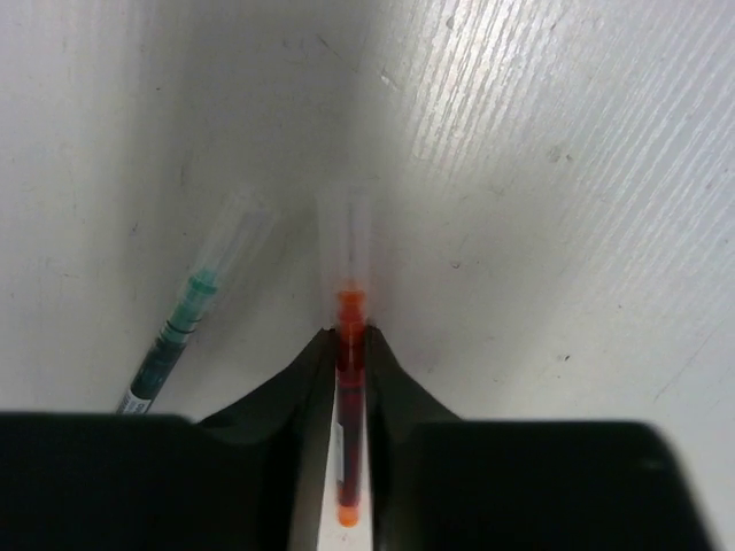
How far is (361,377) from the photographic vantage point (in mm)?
148

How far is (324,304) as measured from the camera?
142 millimetres

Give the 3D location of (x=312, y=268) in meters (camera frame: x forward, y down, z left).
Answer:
(0.136, -0.004, 0.017)

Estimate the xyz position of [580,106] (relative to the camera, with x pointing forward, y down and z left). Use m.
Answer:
(0.114, -0.045, -0.054)

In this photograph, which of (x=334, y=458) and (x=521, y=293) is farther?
(x=334, y=458)

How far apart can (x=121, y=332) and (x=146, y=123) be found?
71 millimetres

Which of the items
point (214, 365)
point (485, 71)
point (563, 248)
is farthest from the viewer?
point (214, 365)

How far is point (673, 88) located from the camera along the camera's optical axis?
0.112 meters

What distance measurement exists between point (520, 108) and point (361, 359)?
0.287 ft

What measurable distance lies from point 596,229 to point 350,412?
97 mm

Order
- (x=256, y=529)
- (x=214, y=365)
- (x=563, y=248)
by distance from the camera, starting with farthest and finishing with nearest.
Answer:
(x=214, y=365), (x=563, y=248), (x=256, y=529)

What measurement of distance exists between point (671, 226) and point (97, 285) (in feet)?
0.573

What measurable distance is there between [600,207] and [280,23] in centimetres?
9.8

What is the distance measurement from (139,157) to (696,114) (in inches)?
5.78

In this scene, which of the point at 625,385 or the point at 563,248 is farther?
the point at 625,385

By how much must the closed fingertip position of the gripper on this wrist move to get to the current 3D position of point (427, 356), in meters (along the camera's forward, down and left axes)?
(0.003, 0.009, -0.027)

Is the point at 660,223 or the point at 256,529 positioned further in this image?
the point at 660,223

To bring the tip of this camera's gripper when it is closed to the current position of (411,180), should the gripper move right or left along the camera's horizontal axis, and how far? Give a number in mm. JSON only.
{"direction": "right", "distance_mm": 18}

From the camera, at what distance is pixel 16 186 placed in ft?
0.410

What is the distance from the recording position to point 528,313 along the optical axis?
0.144 m

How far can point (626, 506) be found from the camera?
0.030 meters

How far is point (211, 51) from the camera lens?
10.8cm

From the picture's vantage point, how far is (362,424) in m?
0.155

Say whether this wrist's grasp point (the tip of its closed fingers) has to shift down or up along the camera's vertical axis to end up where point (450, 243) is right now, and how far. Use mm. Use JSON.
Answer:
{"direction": "up", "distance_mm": 28}

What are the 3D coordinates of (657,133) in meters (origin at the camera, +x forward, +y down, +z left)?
(0.117, -0.039, -0.076)

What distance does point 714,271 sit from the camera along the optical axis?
0.136m

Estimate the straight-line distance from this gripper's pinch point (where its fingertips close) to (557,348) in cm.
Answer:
7.0
